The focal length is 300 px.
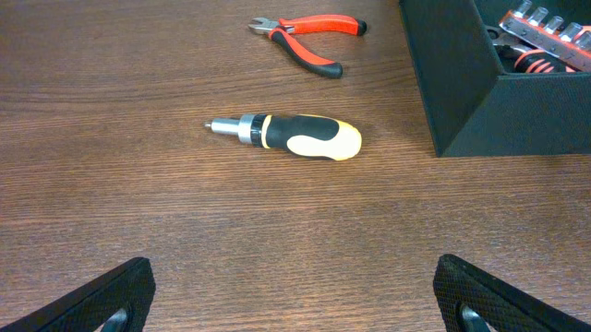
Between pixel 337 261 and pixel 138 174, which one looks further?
pixel 138 174

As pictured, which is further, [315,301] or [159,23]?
[159,23]

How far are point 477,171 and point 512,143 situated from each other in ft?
0.089

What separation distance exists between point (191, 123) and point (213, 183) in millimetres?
60

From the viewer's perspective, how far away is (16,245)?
20.3 centimetres

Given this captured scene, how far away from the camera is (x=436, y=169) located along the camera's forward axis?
0.213 m

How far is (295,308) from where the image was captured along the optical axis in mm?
175

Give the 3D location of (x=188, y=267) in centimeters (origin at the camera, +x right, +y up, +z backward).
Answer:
(-6.9, -6.5, -19.0)

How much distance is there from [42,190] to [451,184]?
0.979 ft

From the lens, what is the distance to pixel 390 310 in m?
0.172

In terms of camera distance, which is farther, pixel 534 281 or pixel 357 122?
pixel 357 122

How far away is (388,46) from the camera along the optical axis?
27.4cm

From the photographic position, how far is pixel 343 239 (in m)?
0.193

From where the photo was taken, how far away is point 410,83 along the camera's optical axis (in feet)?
0.826

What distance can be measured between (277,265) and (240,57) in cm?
19.1

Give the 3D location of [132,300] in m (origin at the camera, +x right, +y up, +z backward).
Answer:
(-0.046, -0.037, -0.083)

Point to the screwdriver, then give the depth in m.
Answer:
(290, 136), 0.202 m

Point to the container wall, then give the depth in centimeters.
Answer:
(452, 83), 19.5 centimeters

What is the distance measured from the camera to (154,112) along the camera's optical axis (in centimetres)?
25.2

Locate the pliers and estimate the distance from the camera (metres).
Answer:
(323, 25), 0.281 metres
